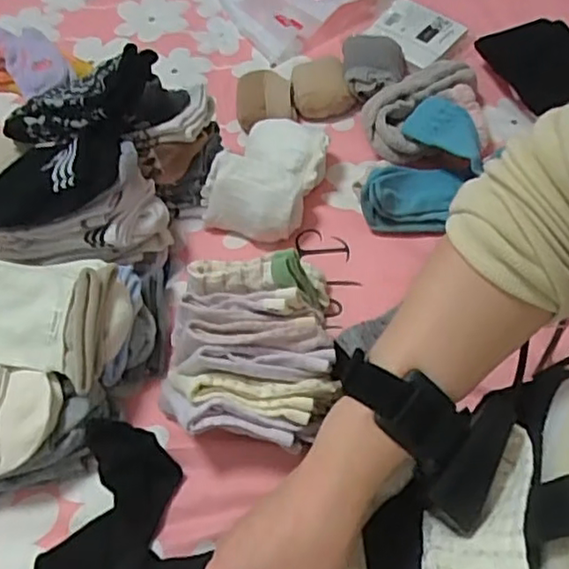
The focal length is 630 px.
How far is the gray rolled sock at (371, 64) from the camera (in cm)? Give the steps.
Opposite edges: (364, 34), (364, 102)
Physical size ≈ 7.7 cm
Size in pixels = 102 − 34 = 68 px
Depth = focal length × physical size / size in pixels = 630 × 7.7 / 68 = 71.3 cm
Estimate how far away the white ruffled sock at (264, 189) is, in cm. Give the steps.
Opposite edges: (206, 180), (322, 179)
Physical size ≈ 11.4 cm
Size in pixels = √((322 − 206)² + (180 − 179)²) = 116 px
Depth = focal length × physical size / size in pixels = 630 × 11.4 / 116 = 61.9 cm
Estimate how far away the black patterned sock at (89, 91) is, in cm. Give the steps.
Opposite edges: (5, 136), (156, 54)
Physical size ≈ 16.3 cm
Size in pixels = √((156 − 5)² + (136 − 54)²) = 172 px
Depth = focal length × physical size / size in pixels = 630 × 16.3 / 172 = 59.7 cm
